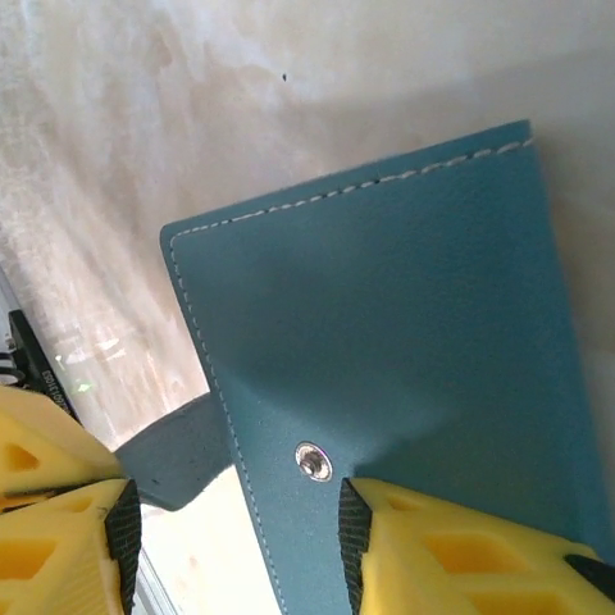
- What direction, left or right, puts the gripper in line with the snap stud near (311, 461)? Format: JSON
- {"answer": "right"}
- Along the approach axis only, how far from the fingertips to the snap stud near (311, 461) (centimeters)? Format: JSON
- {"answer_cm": 0.7}
